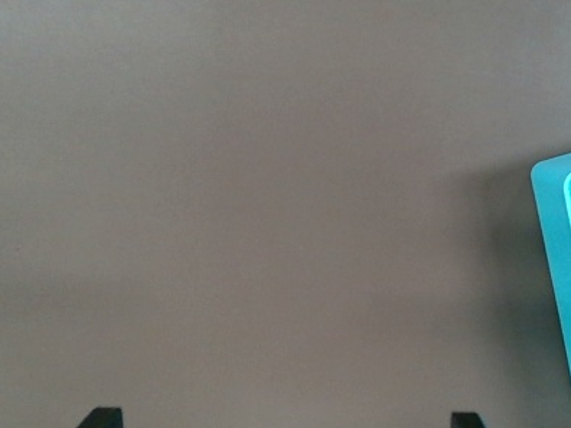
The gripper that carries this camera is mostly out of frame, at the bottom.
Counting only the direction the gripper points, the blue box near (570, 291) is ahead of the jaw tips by 34 centimetres.
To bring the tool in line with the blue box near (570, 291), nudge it right.
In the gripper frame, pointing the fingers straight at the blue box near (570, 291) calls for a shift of 24 centimetres right and 4 centimetres down.
